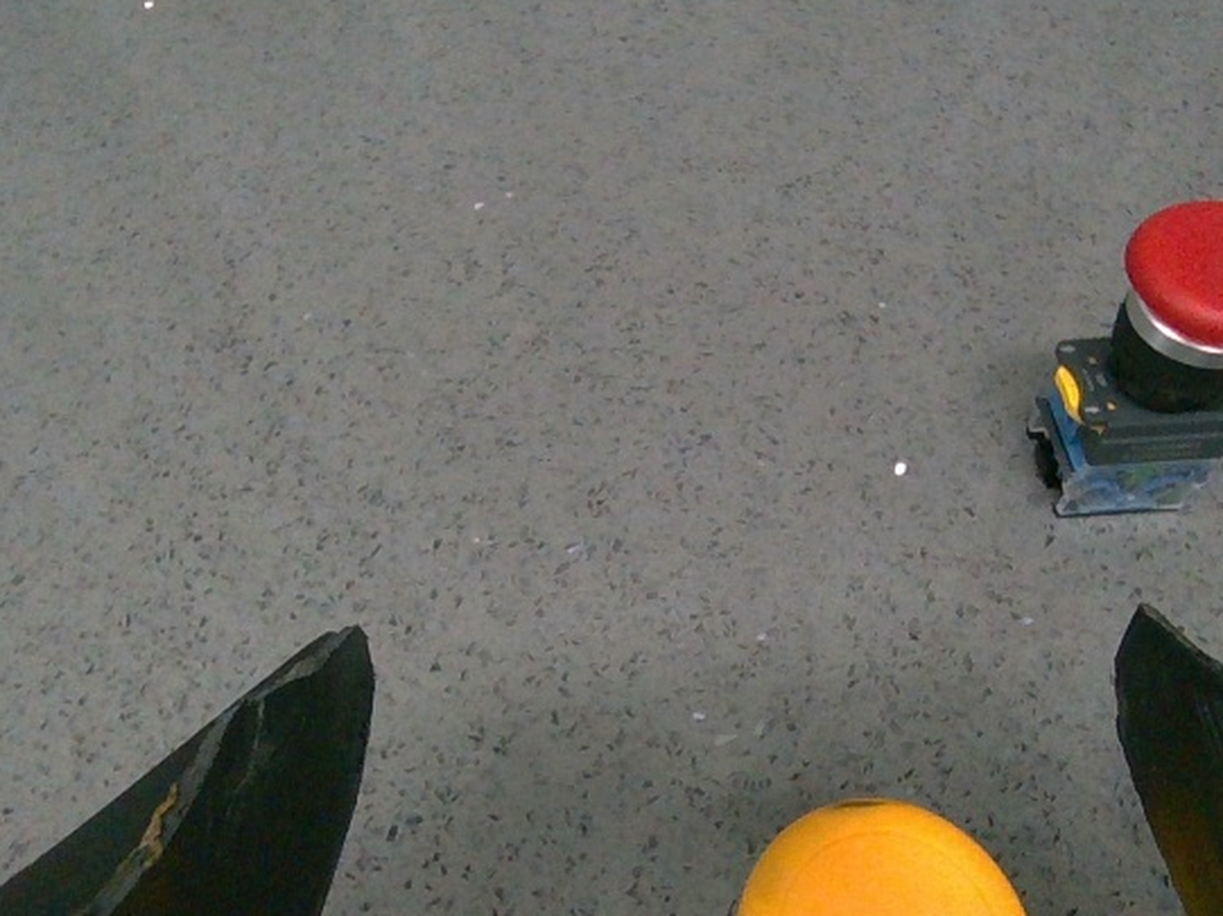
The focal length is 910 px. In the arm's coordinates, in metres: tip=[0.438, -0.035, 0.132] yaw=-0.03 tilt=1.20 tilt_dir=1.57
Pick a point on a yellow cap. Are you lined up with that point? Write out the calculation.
Yellow cap: at (875, 896)
Spot straight below the gripper: (709, 884)
Error right in the picture ≈ 0.019 m
Error up in the picture ≈ -0.019 m
Picture right, in the arm's axes = (cos(yaw), sin(yaw)) = (cos(-0.03), sin(-0.03)) = (1.000, -0.030)
Picture up, in the arm's axes = (-sin(yaw), cos(yaw)) = (0.030, 1.000)
Move = error right × picture right + error up × picture up = 0.019 × (1.000, -0.030) + (-0.019) × (0.030, 1.000) = (0.018, -0.020) m
New position = tip + move = (0.438, -0.035) + (0.018, -0.020) = (0.456, -0.055) m
Length of the move = √(0.018² + (-0.020)²) = 0.027 m
Lined up (within 0.02 m)? 0.027 ≥ 0.02, so no
